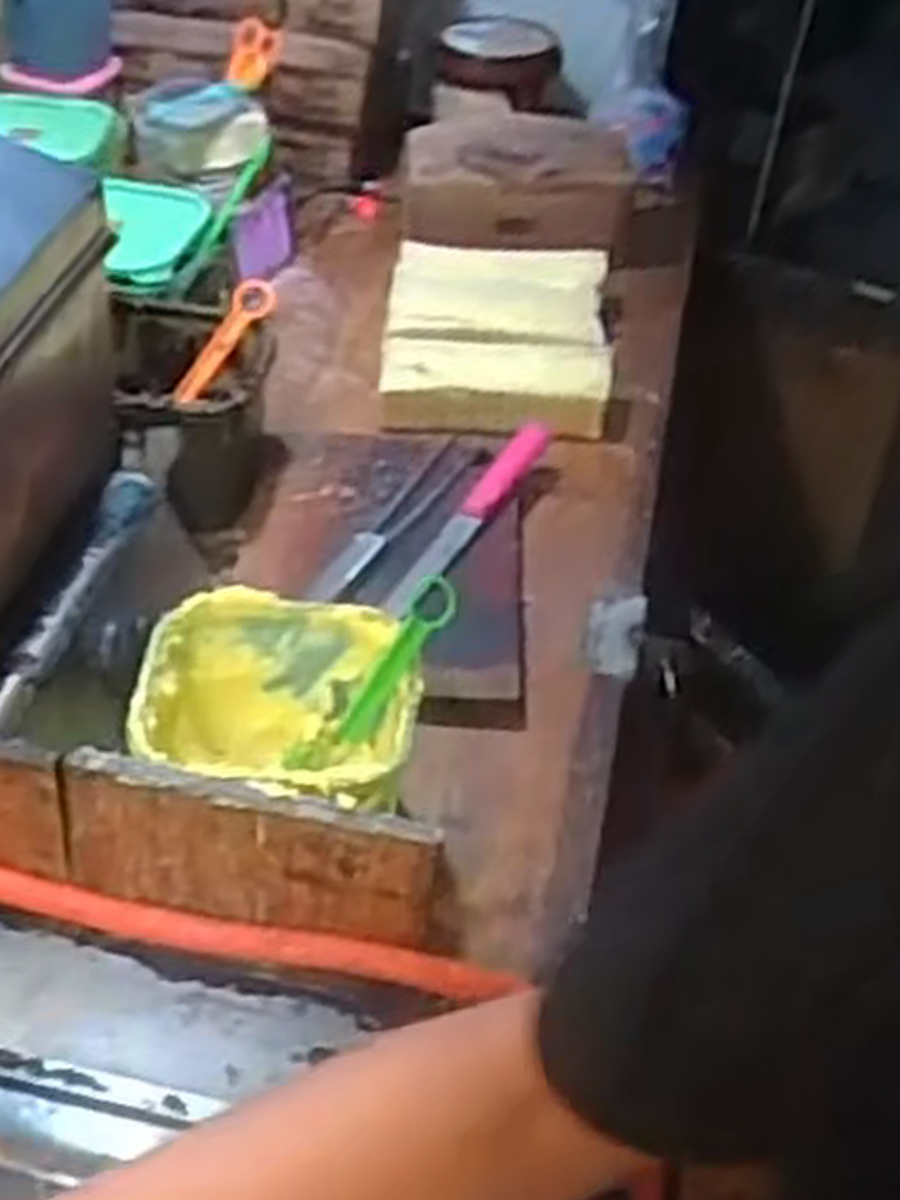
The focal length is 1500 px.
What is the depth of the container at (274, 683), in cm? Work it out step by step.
Opposite edges: (139, 665), (416, 721)
True size ≈ 15.4 cm
Apparent size = sqrt((416 - 139)^2 + (721 - 665)^2) = 283 px
Depth = focal length * true size / apparent size = 1500 * 15.4 / 283 = 81.6 cm
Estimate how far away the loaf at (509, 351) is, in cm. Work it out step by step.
Opposite edges: (380, 348), (612, 348)
True size ≈ 19.3 cm
Apparent size = 612 - 380 = 232 px
Depth = focal length * true size / apparent size = 1500 * 19.3 / 232 = 124.8 cm
